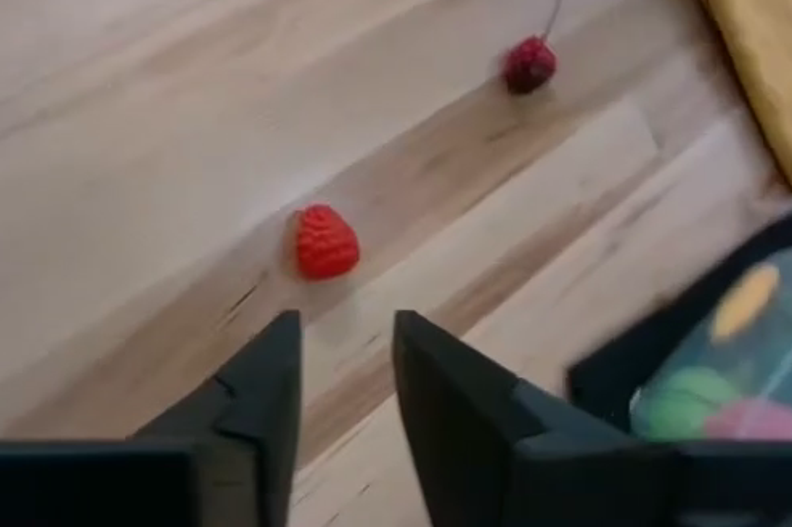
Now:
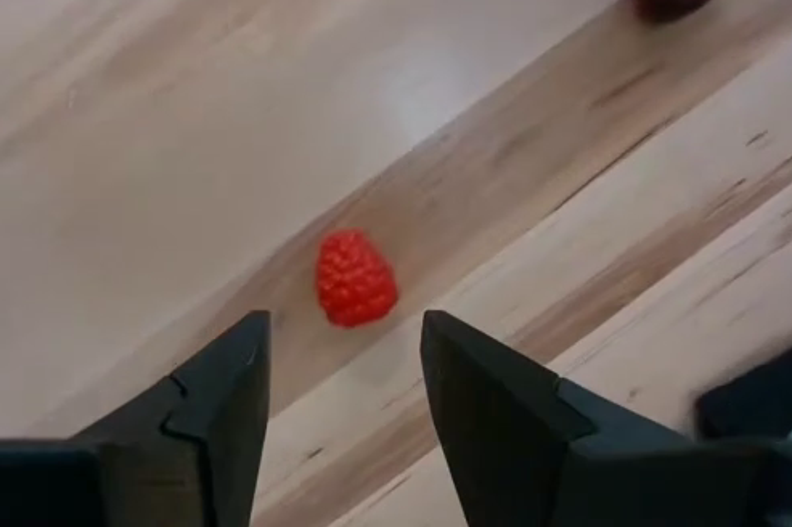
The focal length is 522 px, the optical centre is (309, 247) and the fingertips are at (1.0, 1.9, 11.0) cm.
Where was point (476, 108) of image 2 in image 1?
[407, 133]
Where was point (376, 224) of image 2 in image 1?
[340, 206]
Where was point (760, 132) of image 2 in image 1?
[586, 179]
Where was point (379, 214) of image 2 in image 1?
[341, 200]
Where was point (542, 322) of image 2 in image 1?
[457, 301]
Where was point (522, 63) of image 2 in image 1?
[437, 106]
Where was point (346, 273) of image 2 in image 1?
[324, 233]
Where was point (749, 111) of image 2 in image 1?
[579, 163]
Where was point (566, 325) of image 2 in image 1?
[474, 304]
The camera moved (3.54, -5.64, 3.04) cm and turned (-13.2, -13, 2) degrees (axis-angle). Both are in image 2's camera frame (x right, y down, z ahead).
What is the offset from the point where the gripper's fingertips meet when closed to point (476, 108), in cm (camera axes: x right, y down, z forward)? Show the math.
In image 1: (407, 133)
Lens distortion: small
Corrected for the turn = (407, 133) rotated by (13.2, 13, -2) degrees = (546, -24)
Shift in y = -24 - 108 = -132 px
Pixels from centre = -24 - 247 = -271 px
Depth = (focal length * move down - pixels from centre * move ahead) / shift = (522 * (-5.64) - (-271) * 3.04) / (-132) = (-2944.08 - (-823.84)) / (-132) = -2120.24 / (-132) = 16.1 cm
Right of the camera = (x - centre x) * depth / focal length = (476 - 309) * 16.1 / 522 = 5.2 cm
Down from the camera = (y - centre y) * depth / focal length = (108 - 247) * 16.1 / 522 = -4.3 cm
Offset = (right, down, depth) - fingertips = (5.2, -4.3, 16.1) - (1.0, 1.9, 11.0) = (4.2, -6.2, 5.1) cm
Between the fingers? no
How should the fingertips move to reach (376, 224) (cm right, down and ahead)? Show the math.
In image 1: (340, 206)
Lens distortion: small
Corrected for the turn = (340, 206) rotated by (13.2, 13, -2) degrees = (464, 72)
Shift in y = 72 - 224 = -152 px
Pixels from centre = 72 - 247 = -175 px
Depth = (focal length * move down - pixels from centre * move ahead) / shift = (522 * (-5.64) - (-175) * 3.04) / (-152) = (-2944.08 - (-532)) / (-152) = -2412.08 / (-152) = 15.9 cm
Right of the camera = (x - centre x) * depth / focal length = (376 - 309) * 15.9 / 522 = 2.0 cm
Down from the camera = (y - centre y) * depth / focal length = (224 - 247) * 15.9 / 522 = -0.7 cm
Offset = (right, down, depth) - fingertips = (2.0, -0.7, 15.9) - (1.0, 1.9, 11.0) = (1.0, -2.6, 4.9) cm
Between the fingers? no
